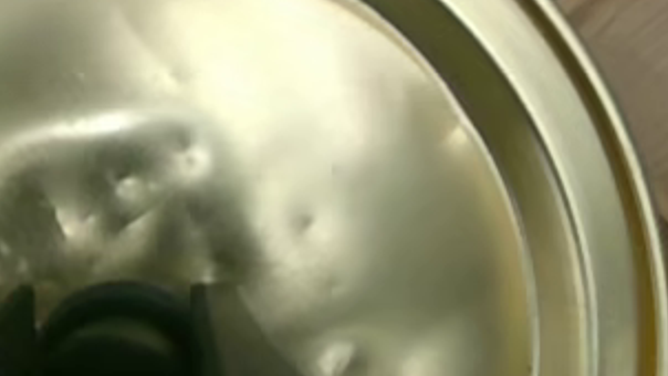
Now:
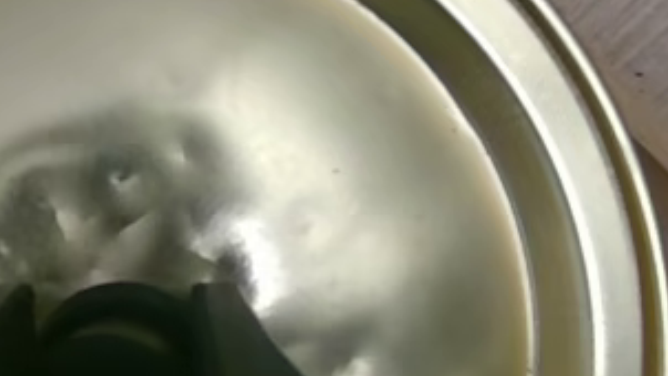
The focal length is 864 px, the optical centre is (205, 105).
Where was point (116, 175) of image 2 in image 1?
moved
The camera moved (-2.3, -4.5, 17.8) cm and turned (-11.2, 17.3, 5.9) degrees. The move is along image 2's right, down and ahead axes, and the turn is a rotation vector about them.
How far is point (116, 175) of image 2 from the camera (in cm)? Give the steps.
Same point in image 1: it moved, so can't triangulate
Depth by eye ≈ 14.0 cm
